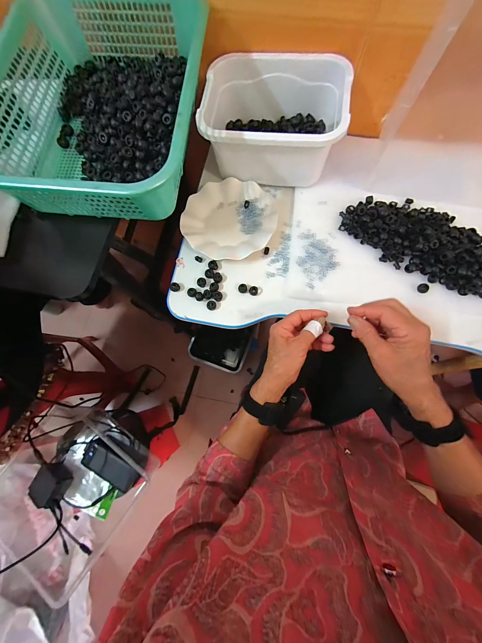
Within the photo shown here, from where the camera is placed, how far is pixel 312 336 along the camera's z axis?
1.117 feet

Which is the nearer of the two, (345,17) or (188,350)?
(345,17)

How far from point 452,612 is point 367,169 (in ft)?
1.991

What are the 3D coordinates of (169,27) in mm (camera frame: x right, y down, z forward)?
(-124, -507, 404)

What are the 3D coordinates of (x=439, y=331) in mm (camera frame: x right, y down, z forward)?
(371, 19, 440)

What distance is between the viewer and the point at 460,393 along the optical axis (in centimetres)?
84.3

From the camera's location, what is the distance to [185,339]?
3.369ft

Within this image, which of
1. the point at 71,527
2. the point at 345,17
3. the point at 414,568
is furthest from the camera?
the point at 71,527

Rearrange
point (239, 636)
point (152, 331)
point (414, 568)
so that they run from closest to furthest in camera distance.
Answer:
point (239, 636) < point (414, 568) < point (152, 331)

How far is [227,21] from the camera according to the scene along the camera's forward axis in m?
0.415

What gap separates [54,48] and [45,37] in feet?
0.046

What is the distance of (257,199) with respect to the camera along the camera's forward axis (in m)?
0.474

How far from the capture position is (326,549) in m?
0.214

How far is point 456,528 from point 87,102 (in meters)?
0.810

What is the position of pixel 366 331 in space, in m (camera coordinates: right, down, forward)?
(0.164, 0.013, 0.306)

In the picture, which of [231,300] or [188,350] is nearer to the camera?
[231,300]

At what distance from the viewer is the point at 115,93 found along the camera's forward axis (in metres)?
0.394

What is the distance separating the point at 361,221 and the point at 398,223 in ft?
0.217

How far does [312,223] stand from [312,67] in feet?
0.872

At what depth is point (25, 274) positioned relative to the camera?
14.99 inches

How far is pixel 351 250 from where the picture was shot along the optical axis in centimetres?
45.2

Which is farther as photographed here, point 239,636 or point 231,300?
point 231,300

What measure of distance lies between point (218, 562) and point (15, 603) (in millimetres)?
1392
